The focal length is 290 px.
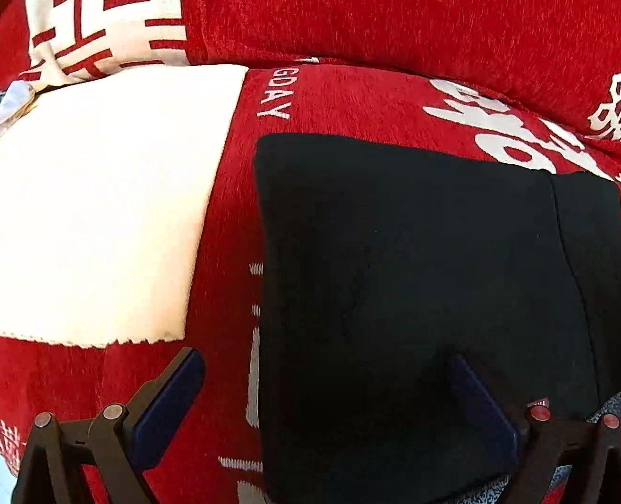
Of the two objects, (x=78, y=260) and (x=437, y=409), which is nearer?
(x=437, y=409)

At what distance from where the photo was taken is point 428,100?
29.5cm

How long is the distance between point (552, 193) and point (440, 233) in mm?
98

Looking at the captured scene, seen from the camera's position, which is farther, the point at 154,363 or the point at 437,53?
the point at 437,53

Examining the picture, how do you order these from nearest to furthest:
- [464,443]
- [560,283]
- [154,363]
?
[464,443] → [560,283] → [154,363]

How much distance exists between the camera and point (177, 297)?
0.550 feet

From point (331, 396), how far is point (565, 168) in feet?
1.318

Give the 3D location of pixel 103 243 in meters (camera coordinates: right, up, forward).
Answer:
(-0.160, 0.008, 0.184)

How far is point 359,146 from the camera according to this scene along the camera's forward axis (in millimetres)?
139

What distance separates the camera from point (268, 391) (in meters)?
0.096

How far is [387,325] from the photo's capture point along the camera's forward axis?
102 millimetres

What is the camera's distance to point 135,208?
199mm

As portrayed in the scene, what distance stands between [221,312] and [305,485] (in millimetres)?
108

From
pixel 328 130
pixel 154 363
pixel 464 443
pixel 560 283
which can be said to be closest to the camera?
pixel 464 443

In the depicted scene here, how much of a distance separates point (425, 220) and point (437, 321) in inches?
1.75

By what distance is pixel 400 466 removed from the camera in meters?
0.082

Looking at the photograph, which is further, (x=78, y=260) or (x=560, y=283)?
(x=78, y=260)

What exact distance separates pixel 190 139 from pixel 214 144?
0.087 feet

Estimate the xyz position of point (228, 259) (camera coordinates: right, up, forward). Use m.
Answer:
(-0.052, -0.005, 0.180)

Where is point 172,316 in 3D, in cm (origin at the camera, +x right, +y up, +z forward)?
(-8.6, -3.9, 16.2)

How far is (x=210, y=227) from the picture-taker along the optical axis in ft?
0.628

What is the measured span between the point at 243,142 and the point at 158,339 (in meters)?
0.173

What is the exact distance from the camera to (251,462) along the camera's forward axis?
0.128 metres
